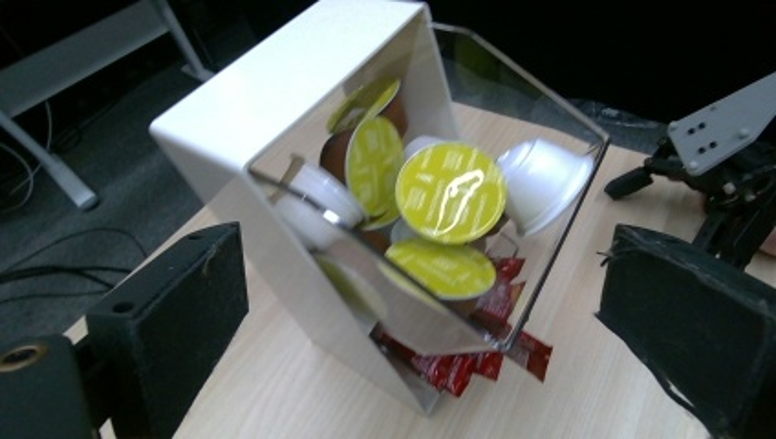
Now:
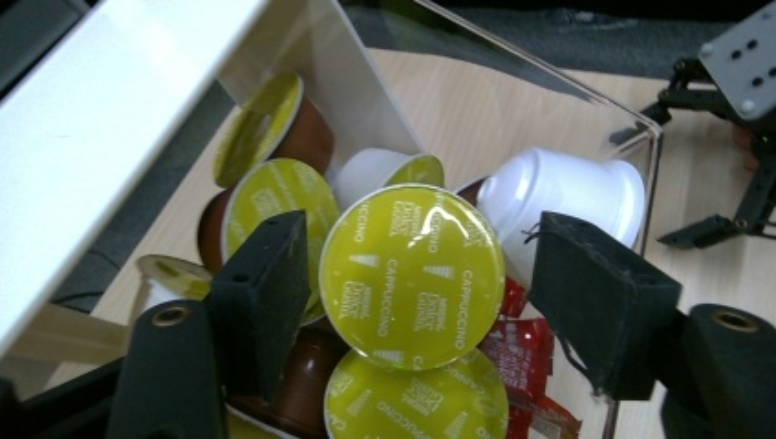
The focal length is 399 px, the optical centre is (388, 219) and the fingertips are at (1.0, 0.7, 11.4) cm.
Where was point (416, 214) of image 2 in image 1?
[459, 159]
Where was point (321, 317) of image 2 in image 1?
[381, 225]
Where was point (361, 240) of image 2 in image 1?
[425, 167]
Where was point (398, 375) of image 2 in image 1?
[431, 252]
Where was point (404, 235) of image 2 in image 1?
[450, 168]
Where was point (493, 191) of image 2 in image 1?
[504, 159]
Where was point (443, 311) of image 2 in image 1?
[466, 214]
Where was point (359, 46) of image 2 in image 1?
[440, 69]
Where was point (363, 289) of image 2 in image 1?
[421, 194]
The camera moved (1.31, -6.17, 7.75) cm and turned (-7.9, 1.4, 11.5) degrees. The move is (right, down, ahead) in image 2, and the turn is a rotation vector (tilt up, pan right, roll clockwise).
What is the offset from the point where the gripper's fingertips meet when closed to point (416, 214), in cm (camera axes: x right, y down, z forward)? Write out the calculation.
Match in image 1: (459, 159)
Lens distortion: small
Corrected for the turn = (459, 159) rotated by (7.9, -1.4, -11.5) degrees = (432, 89)
Parallax in y = 89 - 214 = -125 px
Pixels from centre = 89 - 219 = -130 px
Depth = (focal length * move down - pixels from centre * move ahead) / parallax = (399 * (-6.17) - (-130) * 7.75) / (-125) = (-2461.83 - (-1007.5)) / (-125) = -1454.33 / (-125) = 11.6 cm
Right of the camera = (x - centre x) * depth / focal length = (416 - 388) * 11.6 / 399 = 0.8 cm
Down from the camera = (y - centre y) * depth / focal length = (214 - 219) * 11.6 / 399 = -0.1 cm
From the fingertips = (right, down, depth) - fingertips = (0.8, -0.1, 11.6) - (1.0, 0.7, 11.4) = (-0.2, -0.8, 0.2) cm
Is that point where the fingertips would close? maybe
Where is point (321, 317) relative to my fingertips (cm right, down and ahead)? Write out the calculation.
Match in image 1: (381, 225)
Lens distortion: small
Corrected for the turn = (381, 225) rotated by (7.9, -1.4, -11.5) degrees = (367, 172)
Parallax in y = 172 - 317 = -145 px
Pixels from centre = 172 - 219 = -47 px
Depth = (focal length * move down - pixels from centre * move ahead) / parallax = (399 * (-6.17) - (-47) * 7.75) / (-145) = (-2461.83 - (-364.25)) / (-145) = -2097.58 / (-145) = 14.5 cm
Right of the camera = (x - centre x) * depth / focal length = (321 - 388) * 14.5 / 399 = -2.4 cm
Down from the camera = (y - centre y) * depth / focal length = (317 - 219) * 14.5 / 399 = 3.6 cm
From the fingertips = (right, down, depth) - fingertips = (-2.4, 3.6, 14.5) - (1.0, 0.7, 11.4) = (-3.4, 2.9, 3.1) cm
Is that point where the fingertips would close? no
